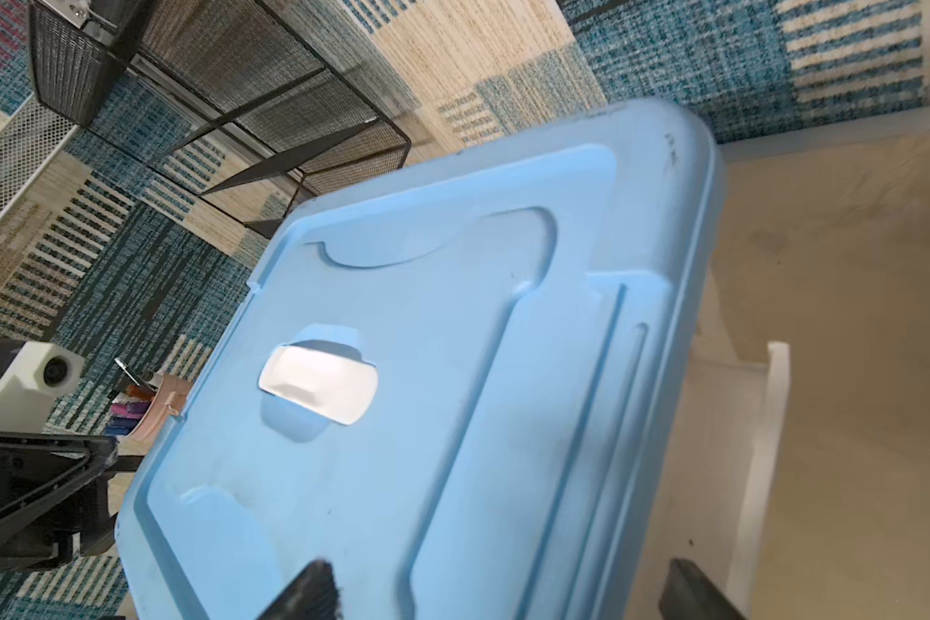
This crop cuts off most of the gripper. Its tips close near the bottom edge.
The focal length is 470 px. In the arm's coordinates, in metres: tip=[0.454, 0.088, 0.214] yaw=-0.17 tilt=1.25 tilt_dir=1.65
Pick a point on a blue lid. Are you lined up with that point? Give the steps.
Blue lid: pixel (500, 272)
Spot straight below the gripper: (536, 608)
Offset right in the image ≈ -0.005 m
Offset up in the image ≈ 0.098 m
Image right, in the arm's axes = (cos(yaw), sin(yaw)) = (cos(-0.17), sin(-0.17)) = (0.986, -0.169)
Image up, in the arm's axes = (-sin(yaw), cos(yaw)) = (0.169, 0.986)
Move = offset right × image right + offset up × image up = -0.005 × (0.986, -0.169) + 0.098 × (0.169, 0.986) = (0.012, 0.097) m
New position = tip + move = (0.454, 0.088) + (0.012, 0.097) = (0.466, 0.185) m
Length of the move = √(0.012² + 0.097²) = 0.098 m
Lined up (within 0.02 m)? 0.098 ≥ 0.02, so no
